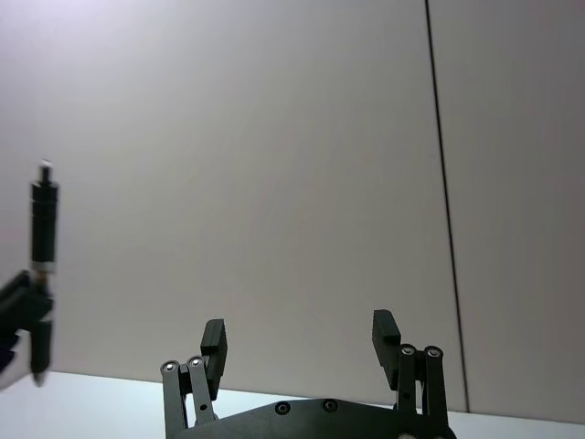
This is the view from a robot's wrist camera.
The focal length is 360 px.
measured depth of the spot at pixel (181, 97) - 0.53 metres
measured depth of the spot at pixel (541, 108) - 0.39 metres
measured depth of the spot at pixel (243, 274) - 0.58 metres
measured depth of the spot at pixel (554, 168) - 0.40 metres
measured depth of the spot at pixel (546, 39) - 0.37 metres
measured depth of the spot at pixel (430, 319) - 0.49 metres
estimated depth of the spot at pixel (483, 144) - 0.41 metres
